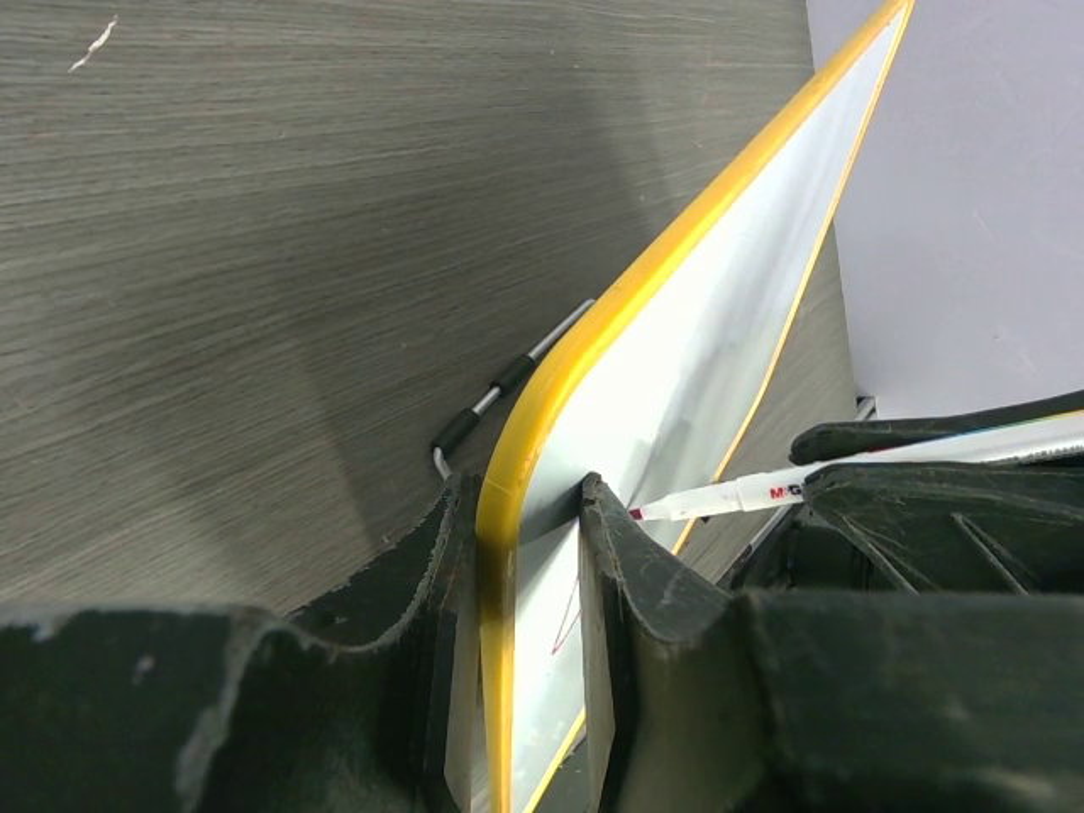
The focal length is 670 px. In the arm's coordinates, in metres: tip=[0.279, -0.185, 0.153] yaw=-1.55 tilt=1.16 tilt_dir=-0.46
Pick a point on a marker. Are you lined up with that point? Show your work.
Marker: pixel (1044, 439)
Where the gripper would land if it went straight down: (257, 478)
Offset right in the image ≈ 0.100 m
Offset up in the image ≈ 0.012 m
Image right, in the arm's axes = (cos(yaw), sin(yaw)) = (cos(-1.55), sin(-1.55)) = (0.021, -1.000)
Image up, in the arm's axes = (-sin(yaw), cos(yaw)) = (1.000, 0.021)
Move = offset right × image right + offset up × image up = 0.100 × (0.021, -1.000) + 0.012 × (1.000, 0.021) = (0.014, -0.100) m
Target = tip + move = (0.279, -0.185) + (0.014, -0.100) = (0.293, -0.285) m
Length of the move = √(0.014² + (-0.100)²) = 0.101 m
Lined up (within 0.02 m)? 0.101 ≥ 0.02, so no
